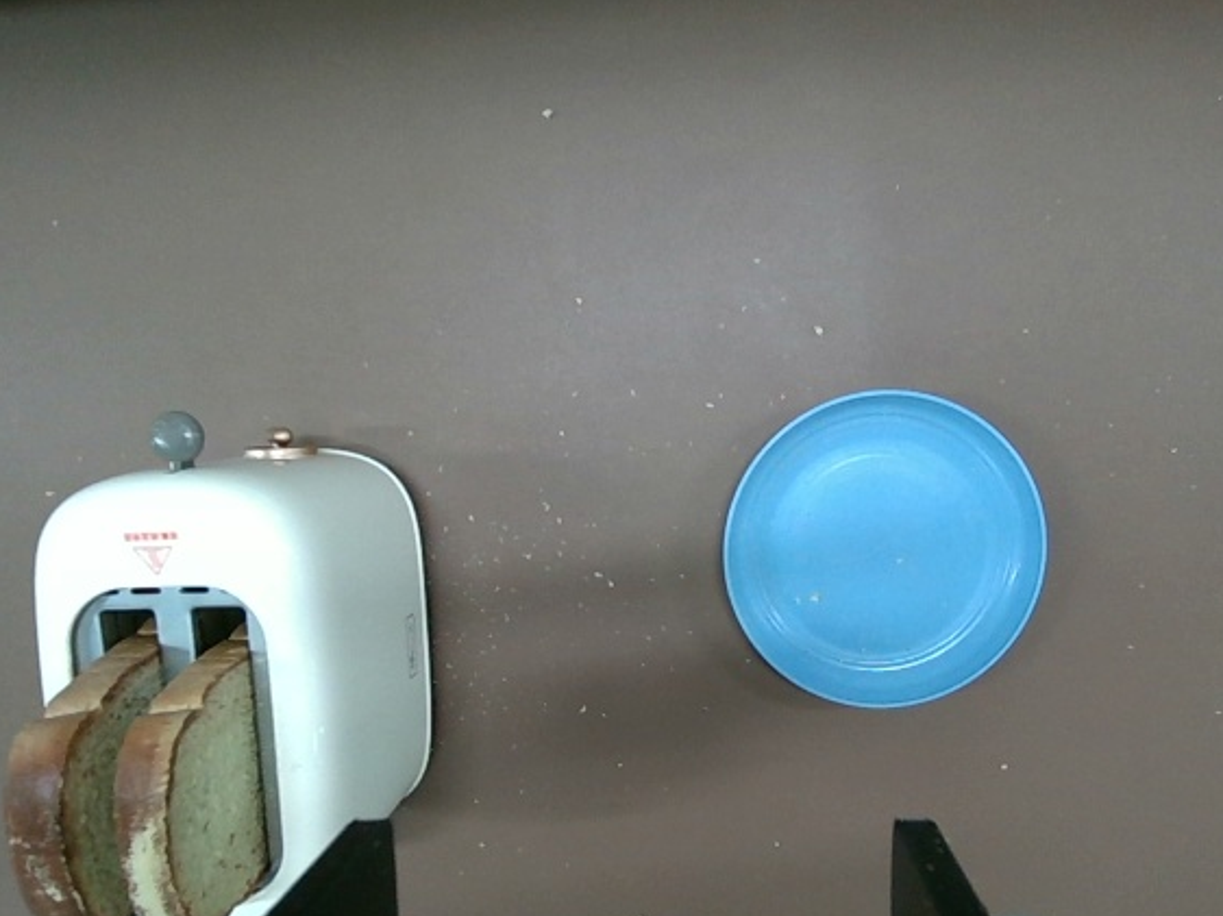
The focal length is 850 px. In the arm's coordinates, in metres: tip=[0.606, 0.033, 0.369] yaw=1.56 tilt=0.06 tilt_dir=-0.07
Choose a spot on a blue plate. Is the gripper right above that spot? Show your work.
Blue plate: at (888, 521)
Spot straight below the gripper: (685, 526)
Offset right in the image ≈ 0.128 m
Offset up in the image ≈ 0.000 m
Image right, in the arm's axes = (cos(yaw), sin(yaw)) = (cos(1.56), sin(1.56)) = (0.011, 1.000)
Image up, in the arm's axes = (-sin(yaw), cos(yaw)) = (-1.000, 0.011)
Move = offset right × image right + offset up × image up = 0.128 × (0.011, 1.000) + 0.000 × (-1.000, 0.011) = (0.001, 0.128) m
Target = tip + move = (0.606, 0.033) + (0.001, 0.128) = (0.607, 0.161) m
Distance to move = √(0.001² + 0.128²) = 0.128 m
Lined up (within 0.02 m)? 0.128 ≥ 0.02, so no
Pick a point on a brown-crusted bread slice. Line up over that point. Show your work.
Brown-crusted bread slice: at (62, 823)
Spot straight below the gripper: (685, 526)
Offset right in the image ≈ -0.232 m
Offset up in the image ≈ -0.070 m
Image right, in the arm's axes = (cos(yaw), sin(yaw)) = (cos(1.56), sin(1.56)) = (0.011, 1.000)
Image up, in the arm's axes = (-sin(yaw), cos(yaw)) = (-1.000, 0.011)
Move = offset right × image right + offset up × image up = -0.232 × (0.011, 1.000) + (-0.070) × (-1.000, 0.011) = (0.067, -0.233) m
Target = tip + move = (0.606, 0.033) + (0.067, -0.233) = (0.673, -0.200) m
Distance to move = √(0.067² + (-0.233)²) = 0.242 m
Lined up to begin with (within 0.02 m)? 0.242 ≥ 0.02, so no
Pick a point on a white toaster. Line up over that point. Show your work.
White toaster: at (288, 540)
Spot straight below the gripper: (685, 526)
Offset right in the image ≈ -0.176 m
Offset up in the image ≈ 0.023 m
Image right, in the arm's axes = (cos(yaw), sin(yaw)) = (cos(1.56), sin(1.56)) = (0.011, 1.000)
Image up, in the arm's axes = (-sin(yaw), cos(yaw)) = (-1.000, 0.011)
Move = offset right × image right + offset up × image up = -0.176 × (0.011, 1.000) + 0.023 × (-1.000, 0.011) = (-0.025, -0.176) m
Target = tip + move = (0.606, 0.033) + (-0.025, -0.176) = (0.581, -0.143) m
Distance to move = √((-0.025)² + (-0.176)²) = 0.178 m
Lined up to begin with (within 0.02 m)? 0.178 ≥ 0.02, so no
